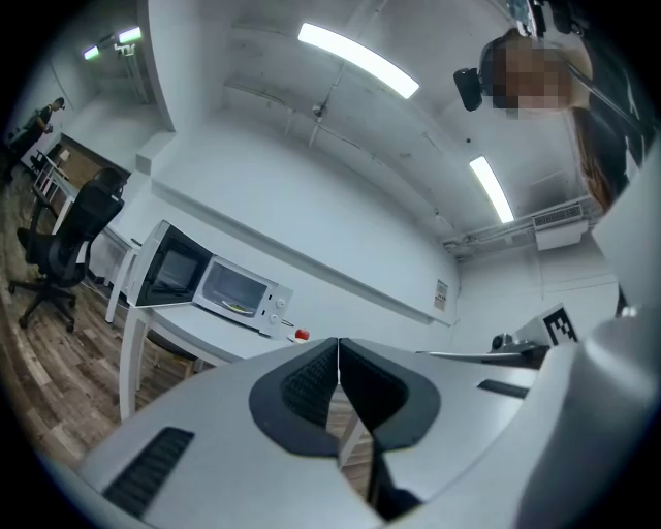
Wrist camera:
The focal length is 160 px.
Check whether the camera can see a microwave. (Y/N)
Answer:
Y
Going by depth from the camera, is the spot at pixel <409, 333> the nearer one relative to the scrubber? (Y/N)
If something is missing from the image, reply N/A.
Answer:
N/A
